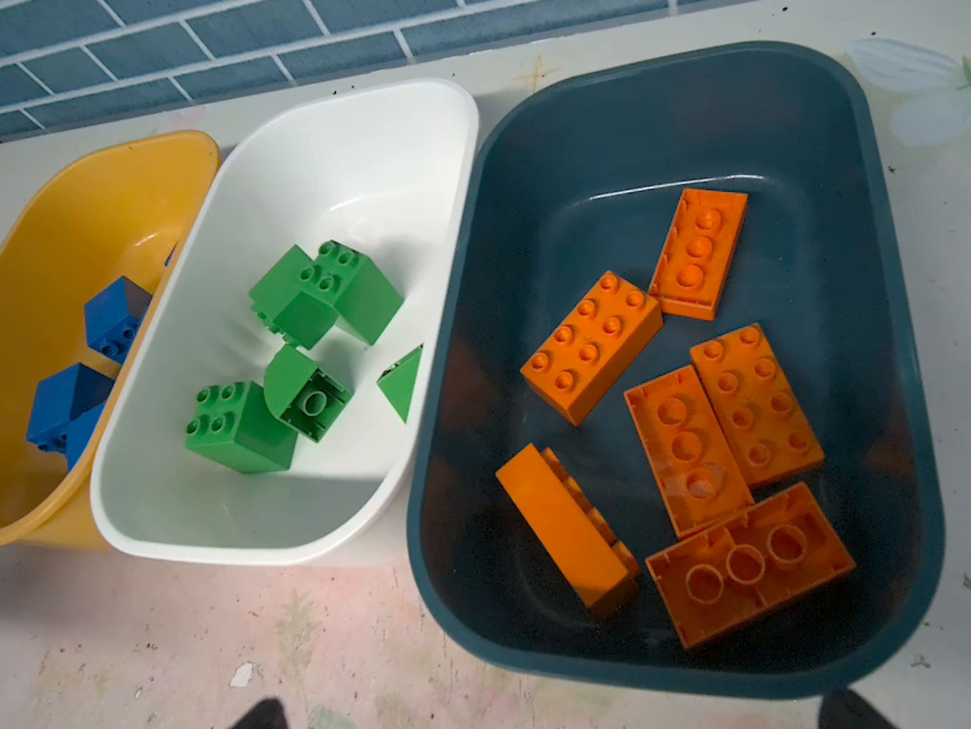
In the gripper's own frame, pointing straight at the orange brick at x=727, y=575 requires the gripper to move down.
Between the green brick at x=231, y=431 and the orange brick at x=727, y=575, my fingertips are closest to the orange brick.
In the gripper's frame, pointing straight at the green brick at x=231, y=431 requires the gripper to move down.
